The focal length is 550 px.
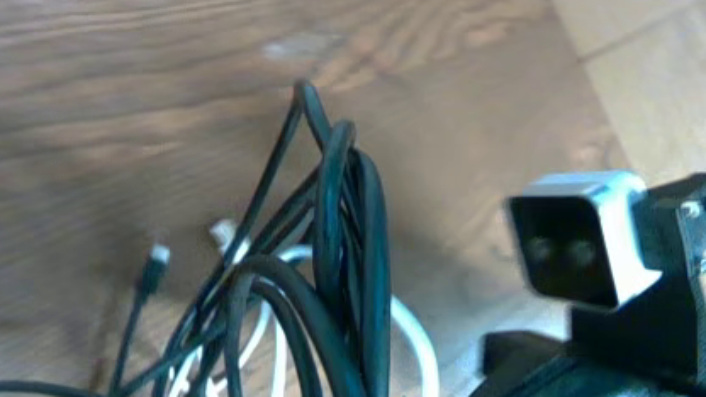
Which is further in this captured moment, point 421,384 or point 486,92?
point 486,92

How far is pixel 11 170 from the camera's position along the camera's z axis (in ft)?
0.908

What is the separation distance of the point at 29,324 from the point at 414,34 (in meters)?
0.418

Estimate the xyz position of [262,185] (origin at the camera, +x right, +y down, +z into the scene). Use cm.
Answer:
(-6.0, -0.8, 36.9)

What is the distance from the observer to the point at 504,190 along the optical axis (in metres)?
0.561

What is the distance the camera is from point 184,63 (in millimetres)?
363

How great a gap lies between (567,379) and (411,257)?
275 mm

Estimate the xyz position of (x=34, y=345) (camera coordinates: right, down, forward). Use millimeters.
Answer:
(-150, 69, 257)

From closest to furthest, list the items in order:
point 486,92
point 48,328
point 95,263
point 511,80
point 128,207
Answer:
point 48,328, point 95,263, point 128,207, point 486,92, point 511,80

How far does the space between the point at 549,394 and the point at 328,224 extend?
104mm

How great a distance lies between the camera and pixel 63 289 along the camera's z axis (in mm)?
273

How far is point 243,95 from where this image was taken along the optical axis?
1.264ft

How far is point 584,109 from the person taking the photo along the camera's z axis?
0.758 metres

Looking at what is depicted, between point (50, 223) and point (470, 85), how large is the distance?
1.414ft

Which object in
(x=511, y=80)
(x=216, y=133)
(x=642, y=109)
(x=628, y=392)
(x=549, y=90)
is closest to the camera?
(x=628, y=392)

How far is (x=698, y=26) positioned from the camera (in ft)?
2.266

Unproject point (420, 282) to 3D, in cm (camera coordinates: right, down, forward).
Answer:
(5.4, 6.8, 44.0)

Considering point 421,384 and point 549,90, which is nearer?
point 421,384

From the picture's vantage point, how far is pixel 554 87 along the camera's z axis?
71.3cm

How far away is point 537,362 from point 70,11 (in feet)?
1.023

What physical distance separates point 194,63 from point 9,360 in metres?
0.208

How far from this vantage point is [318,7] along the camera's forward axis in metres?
0.465

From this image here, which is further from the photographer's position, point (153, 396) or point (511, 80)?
point (511, 80)
